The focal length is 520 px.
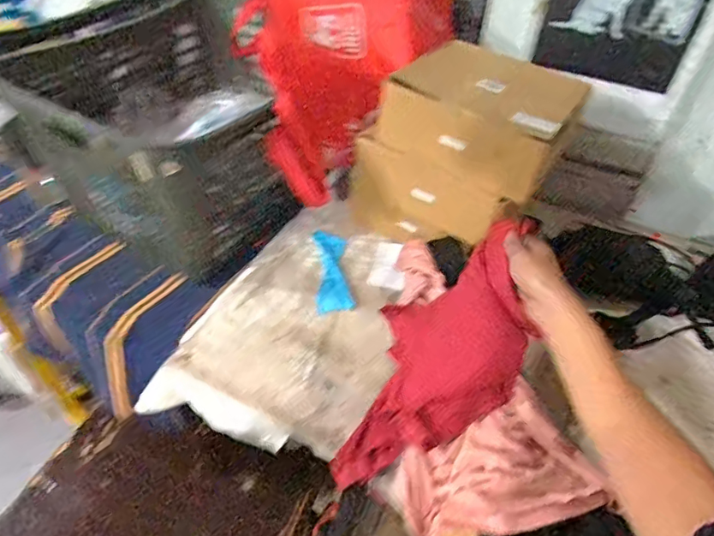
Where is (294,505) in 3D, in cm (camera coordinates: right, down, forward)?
(-14.2, 54.3, 118.4)

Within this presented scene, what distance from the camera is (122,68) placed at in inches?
45.31

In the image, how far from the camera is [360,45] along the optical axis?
915mm

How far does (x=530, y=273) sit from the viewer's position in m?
0.563

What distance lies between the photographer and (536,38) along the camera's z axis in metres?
0.943

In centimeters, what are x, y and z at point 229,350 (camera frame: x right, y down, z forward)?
(-18.0, 11.7, 73.3)

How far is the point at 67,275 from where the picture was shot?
879mm

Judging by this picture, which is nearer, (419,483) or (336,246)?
(419,483)

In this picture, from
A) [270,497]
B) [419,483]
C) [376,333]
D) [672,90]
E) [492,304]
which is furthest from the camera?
[270,497]

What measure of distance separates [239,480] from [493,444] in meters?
0.717

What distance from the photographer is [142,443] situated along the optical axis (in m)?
1.071

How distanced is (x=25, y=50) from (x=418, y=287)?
941mm

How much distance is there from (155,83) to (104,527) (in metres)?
0.946

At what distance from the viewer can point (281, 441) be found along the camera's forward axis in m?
0.713

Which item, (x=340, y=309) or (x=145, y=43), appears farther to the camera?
(x=145, y=43)

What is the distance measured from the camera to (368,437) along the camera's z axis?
64.8 centimetres

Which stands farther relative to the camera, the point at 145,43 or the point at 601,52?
the point at 145,43

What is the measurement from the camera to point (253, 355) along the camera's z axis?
29.06 inches

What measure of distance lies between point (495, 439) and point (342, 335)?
26.9 centimetres

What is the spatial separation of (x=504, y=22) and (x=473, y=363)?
2.199 ft

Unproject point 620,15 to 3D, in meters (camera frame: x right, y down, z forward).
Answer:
(0.439, -0.421, 0.864)

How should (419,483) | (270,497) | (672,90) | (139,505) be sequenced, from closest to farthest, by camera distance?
1. (419,483)
2. (672,90)
3. (139,505)
4. (270,497)

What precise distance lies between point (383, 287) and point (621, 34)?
1.948 ft
